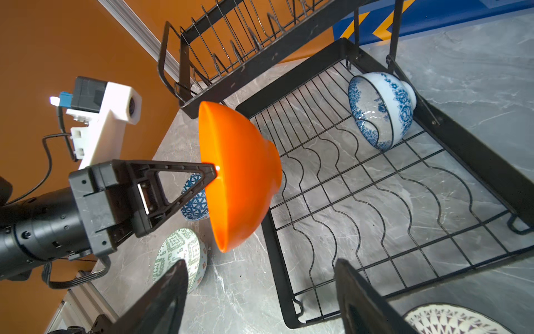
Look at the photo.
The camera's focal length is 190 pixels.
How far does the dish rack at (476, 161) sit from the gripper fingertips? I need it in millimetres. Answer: 299
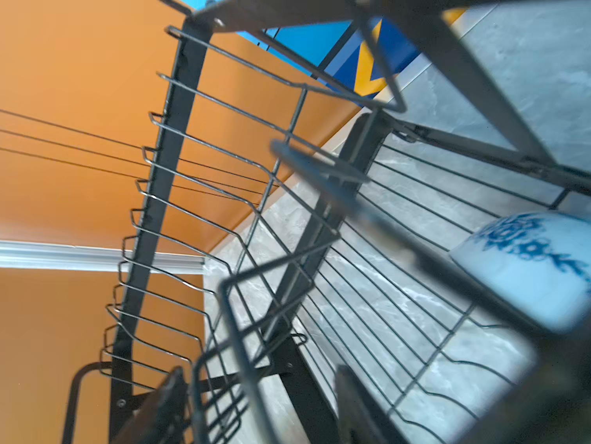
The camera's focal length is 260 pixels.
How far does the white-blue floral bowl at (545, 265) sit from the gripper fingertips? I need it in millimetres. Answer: 124
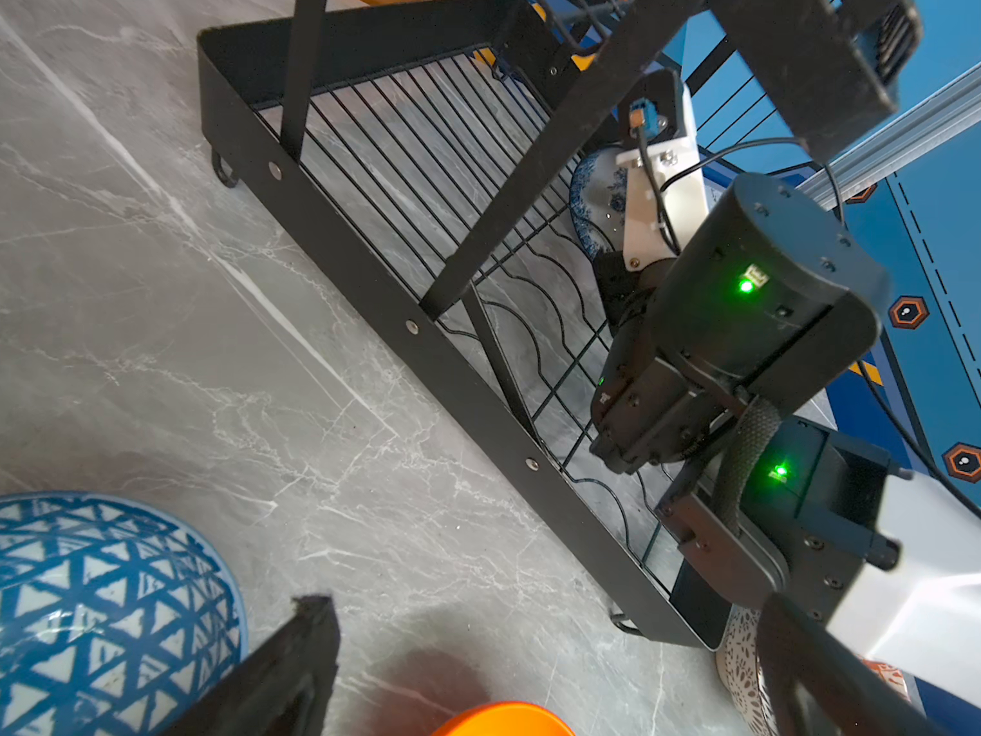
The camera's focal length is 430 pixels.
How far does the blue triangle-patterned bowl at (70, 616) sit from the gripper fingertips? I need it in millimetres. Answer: 199
